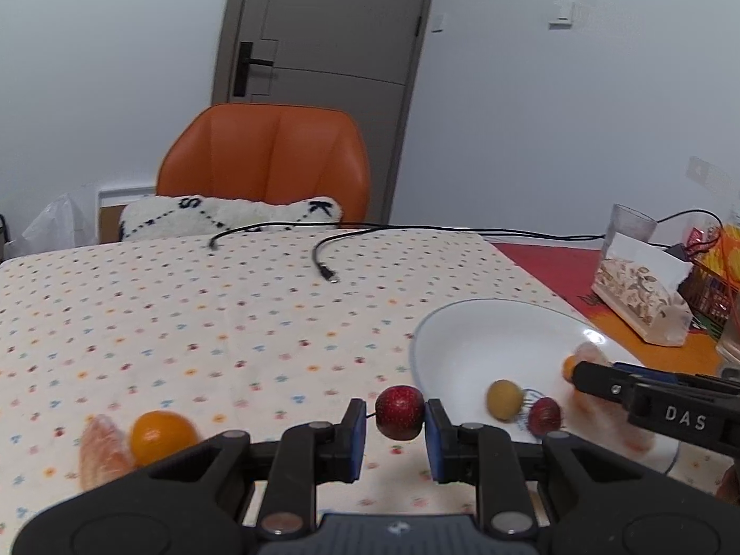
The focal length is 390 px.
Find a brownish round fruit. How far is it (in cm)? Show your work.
Position in the image: (505, 397)
Edges: (486, 394), (521, 405)
Apparent size = sqrt((521 - 486)^2 + (405 - 394)^2) = 37 px
Actual size: about 2.4 cm
Depth = focal length * actual size / apparent size = 390 * 2.4 / 37 = 25.3 cm
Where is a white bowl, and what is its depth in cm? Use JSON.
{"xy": [470, 344], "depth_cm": 30.3}
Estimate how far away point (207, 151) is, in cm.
72.9
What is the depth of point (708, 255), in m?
0.580
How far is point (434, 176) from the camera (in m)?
1.519
